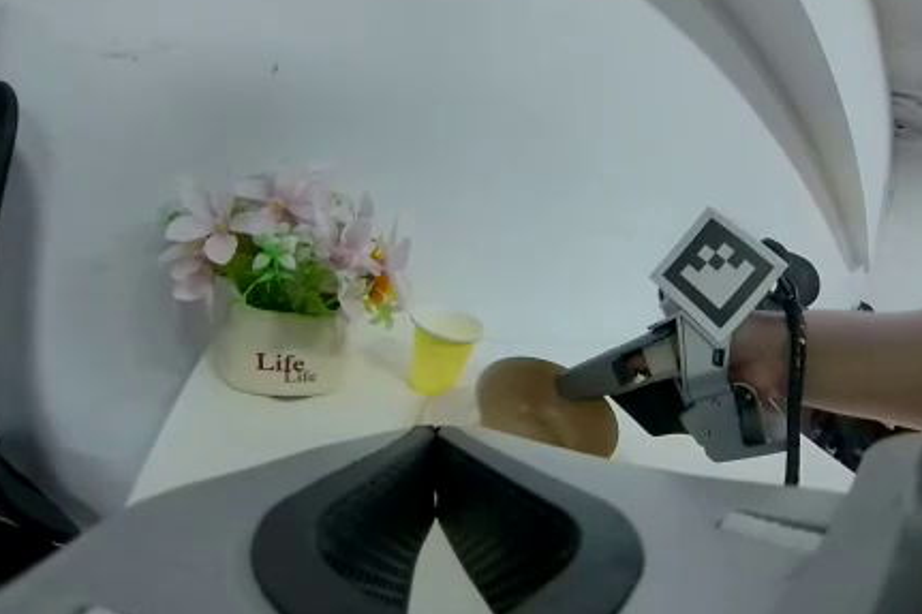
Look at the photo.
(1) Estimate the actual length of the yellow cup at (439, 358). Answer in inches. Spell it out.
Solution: three inches
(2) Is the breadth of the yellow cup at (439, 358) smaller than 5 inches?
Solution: yes
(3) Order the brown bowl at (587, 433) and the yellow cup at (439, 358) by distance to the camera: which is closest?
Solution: the brown bowl
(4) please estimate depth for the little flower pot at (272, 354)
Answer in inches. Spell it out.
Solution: ten inches
